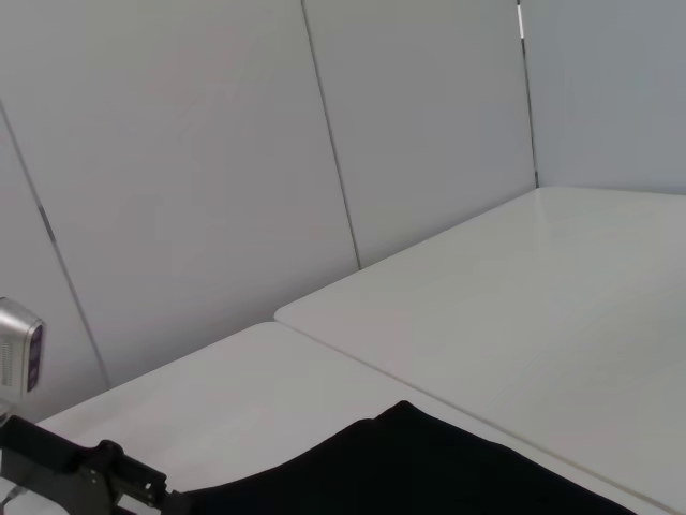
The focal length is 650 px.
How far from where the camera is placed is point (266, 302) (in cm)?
95.1

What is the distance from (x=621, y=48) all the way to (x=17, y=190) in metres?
0.835

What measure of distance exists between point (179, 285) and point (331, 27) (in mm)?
410

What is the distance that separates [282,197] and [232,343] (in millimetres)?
220

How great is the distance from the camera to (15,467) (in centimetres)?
50.0

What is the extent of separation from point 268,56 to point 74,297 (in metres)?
0.397

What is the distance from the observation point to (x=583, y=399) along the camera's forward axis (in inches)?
22.47

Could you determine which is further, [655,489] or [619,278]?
[619,278]

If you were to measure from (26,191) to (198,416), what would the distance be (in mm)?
334

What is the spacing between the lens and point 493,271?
0.873 m

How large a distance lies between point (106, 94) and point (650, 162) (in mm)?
779

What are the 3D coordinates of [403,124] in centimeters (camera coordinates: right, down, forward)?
(8.3, -20.6, 99.6)

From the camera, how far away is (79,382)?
843 millimetres

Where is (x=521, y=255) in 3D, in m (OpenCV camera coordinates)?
(0.239, -0.005, 0.904)

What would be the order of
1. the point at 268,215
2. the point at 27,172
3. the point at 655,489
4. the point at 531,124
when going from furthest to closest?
the point at 531,124, the point at 268,215, the point at 27,172, the point at 655,489

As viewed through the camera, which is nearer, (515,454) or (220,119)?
(515,454)

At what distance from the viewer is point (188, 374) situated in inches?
30.87

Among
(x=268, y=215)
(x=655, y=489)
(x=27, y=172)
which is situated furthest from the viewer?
(x=268, y=215)

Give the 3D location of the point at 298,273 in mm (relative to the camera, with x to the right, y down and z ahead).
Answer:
(-76, 20, 967)

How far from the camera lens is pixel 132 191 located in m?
0.819

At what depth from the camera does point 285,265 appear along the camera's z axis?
3.126 ft

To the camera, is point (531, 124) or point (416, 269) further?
point (531, 124)

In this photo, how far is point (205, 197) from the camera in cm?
86.7
